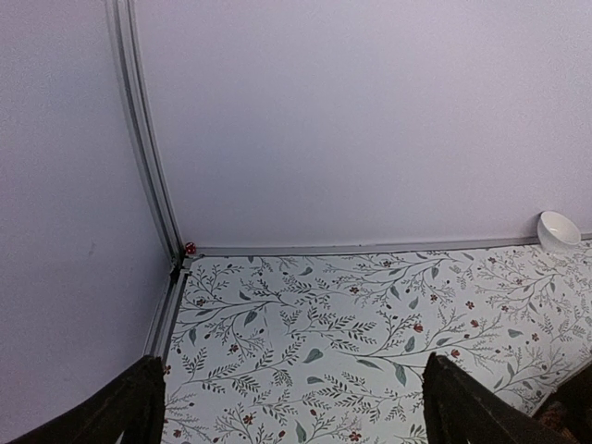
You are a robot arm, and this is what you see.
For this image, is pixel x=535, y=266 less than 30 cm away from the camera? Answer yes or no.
No
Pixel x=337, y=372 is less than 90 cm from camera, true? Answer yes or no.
Yes
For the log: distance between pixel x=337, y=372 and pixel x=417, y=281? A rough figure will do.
Approximately 23 cm
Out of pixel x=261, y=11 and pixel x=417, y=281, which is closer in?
Pixel x=261, y=11
